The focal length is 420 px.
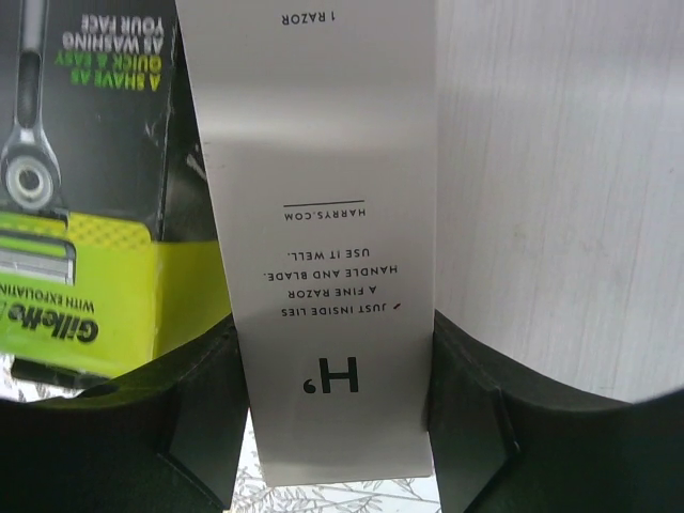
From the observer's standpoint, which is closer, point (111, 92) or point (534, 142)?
point (111, 92)

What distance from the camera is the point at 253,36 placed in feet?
0.294

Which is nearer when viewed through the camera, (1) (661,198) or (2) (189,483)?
(2) (189,483)

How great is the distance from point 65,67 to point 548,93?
0.510 feet

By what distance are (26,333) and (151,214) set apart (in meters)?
0.063

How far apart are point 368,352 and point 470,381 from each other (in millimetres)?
36

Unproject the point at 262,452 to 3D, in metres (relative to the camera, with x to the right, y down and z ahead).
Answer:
(-0.025, 0.059, 0.129)

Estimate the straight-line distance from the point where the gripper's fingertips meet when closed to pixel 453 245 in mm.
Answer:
50

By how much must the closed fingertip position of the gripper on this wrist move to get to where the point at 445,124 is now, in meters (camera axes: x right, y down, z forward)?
(0.039, -0.069, 0.003)

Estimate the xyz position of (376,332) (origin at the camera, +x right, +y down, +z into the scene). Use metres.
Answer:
(0.009, 0.019, 0.113)

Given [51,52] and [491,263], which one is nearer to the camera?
[51,52]

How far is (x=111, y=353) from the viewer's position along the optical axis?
129 mm

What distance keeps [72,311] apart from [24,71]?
0.242ft

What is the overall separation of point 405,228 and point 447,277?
0.063m

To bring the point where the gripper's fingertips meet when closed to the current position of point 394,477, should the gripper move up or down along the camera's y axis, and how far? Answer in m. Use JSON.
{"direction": "down", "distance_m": 0.048}

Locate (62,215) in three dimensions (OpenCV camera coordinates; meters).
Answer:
(-0.086, -0.014, 0.127)

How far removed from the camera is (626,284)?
147 millimetres

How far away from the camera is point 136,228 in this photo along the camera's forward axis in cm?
12.2

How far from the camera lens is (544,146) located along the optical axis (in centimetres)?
14.8

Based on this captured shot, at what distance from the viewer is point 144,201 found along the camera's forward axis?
12.0 centimetres

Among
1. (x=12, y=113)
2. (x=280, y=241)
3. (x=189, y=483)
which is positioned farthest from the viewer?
(x=12, y=113)

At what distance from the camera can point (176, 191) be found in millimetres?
122

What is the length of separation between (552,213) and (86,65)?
15.7cm

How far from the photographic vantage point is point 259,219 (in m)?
0.104

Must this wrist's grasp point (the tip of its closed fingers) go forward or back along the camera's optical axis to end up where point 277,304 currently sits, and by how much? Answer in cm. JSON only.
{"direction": "back", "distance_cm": 3.8}

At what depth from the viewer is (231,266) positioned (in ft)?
0.355

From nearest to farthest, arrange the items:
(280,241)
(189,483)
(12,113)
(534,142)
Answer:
(189,483) < (280,241) < (12,113) < (534,142)
